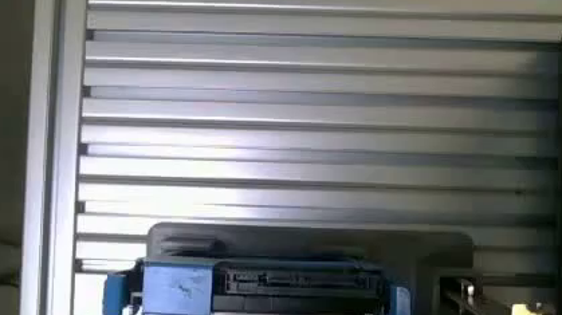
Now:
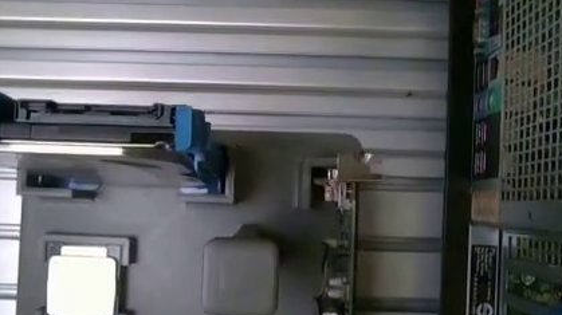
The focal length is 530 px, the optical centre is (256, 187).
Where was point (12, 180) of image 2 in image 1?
hidden
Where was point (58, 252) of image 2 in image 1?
out of view
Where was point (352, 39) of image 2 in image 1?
[462, 138]
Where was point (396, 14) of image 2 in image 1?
[505, 113]
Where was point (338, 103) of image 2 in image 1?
[450, 201]
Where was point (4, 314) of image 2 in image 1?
out of view
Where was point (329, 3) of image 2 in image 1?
[440, 102]
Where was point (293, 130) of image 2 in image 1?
[406, 227]
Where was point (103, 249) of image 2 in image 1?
out of view
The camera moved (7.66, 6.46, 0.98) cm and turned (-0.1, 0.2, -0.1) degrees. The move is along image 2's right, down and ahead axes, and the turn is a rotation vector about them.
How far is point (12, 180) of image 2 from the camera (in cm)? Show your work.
In image 1: hidden, so can't triangulate
Depth by eye: about 34.9 cm
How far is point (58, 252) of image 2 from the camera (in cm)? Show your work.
In image 1: out of view, so can't triangulate
Depth by eye: about 32.9 cm
